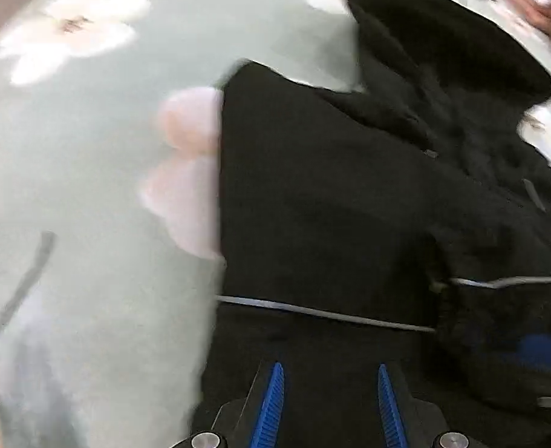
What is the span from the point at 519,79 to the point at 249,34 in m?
0.311

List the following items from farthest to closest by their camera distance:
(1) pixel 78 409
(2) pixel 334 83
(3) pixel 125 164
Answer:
(2) pixel 334 83 > (3) pixel 125 164 > (1) pixel 78 409

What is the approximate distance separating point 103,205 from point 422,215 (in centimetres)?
20.2

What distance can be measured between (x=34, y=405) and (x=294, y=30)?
418 mm

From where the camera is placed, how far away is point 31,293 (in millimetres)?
192

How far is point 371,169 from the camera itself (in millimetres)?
214

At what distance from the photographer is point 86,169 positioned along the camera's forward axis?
24.1 centimetres

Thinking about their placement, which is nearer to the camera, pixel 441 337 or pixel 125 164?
pixel 441 337

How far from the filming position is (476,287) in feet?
0.578

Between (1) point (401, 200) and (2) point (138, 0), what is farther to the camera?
(2) point (138, 0)

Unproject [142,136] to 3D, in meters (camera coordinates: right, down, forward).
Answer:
(-0.102, -0.067, 0.264)

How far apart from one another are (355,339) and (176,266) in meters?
0.114

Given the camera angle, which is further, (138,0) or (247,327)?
(138,0)

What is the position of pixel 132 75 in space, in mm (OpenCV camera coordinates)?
(-130, -133, 295)

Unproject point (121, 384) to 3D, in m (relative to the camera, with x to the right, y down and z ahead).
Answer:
(-0.089, 0.084, 0.180)

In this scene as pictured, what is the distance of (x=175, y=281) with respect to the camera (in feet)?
0.713

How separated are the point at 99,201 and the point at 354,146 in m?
0.169

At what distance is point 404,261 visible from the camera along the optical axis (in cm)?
19.8

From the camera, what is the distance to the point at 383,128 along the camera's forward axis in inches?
10.74

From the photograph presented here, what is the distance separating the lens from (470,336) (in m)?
0.175

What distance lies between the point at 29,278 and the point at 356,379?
20.4 cm

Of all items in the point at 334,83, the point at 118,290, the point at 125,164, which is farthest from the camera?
the point at 334,83

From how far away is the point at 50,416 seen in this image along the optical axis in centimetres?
16.0
